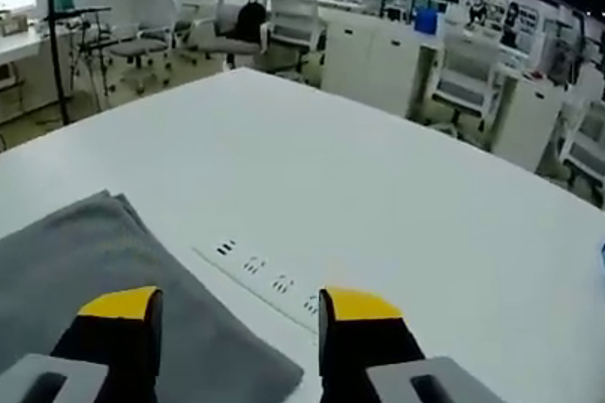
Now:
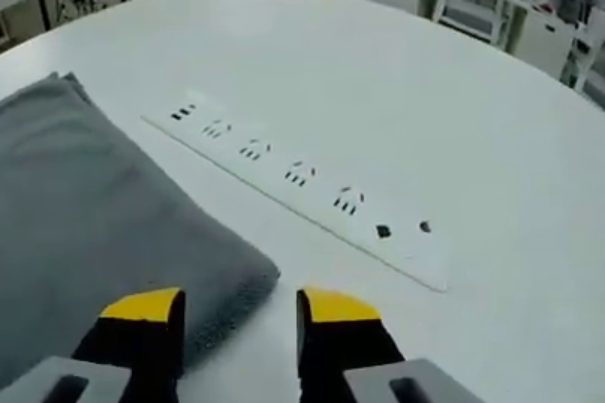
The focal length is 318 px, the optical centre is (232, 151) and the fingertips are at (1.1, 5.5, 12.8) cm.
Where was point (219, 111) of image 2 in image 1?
[252, 246]
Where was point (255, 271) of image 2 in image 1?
[286, 374]
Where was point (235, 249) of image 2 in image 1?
[268, 356]
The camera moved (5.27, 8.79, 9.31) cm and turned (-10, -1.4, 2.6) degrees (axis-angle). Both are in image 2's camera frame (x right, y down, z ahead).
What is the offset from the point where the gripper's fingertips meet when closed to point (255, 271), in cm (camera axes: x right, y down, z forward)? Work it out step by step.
Same point in image 1: (286, 374)
Lens distortion: too large to triangulate
Depth by eye ≈ 16.7 cm
Right of the camera ≈ 1.3 cm
Down from the camera ≈ 6.7 cm
Offset = (right, down, depth) − fingertips = (1.3, 6.7, 16.7) − (1.1, 5.5, 12.8) = (0.2, 1.2, 3.9) cm
Between the fingers? no
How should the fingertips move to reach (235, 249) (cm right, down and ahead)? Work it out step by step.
Same point in image 1: (268, 356)
Lens distortion: too large to triangulate
Depth by eye ≈ 17.6 cm
Right of the camera ≈ 0.2 cm
Down from the camera ≈ 5.6 cm
Offset = (right, down, depth) − fingertips = (0.2, 5.6, 17.6) − (1.1, 5.5, 12.8) = (-0.9, 0.1, 4.8) cm
Between the fingers? no
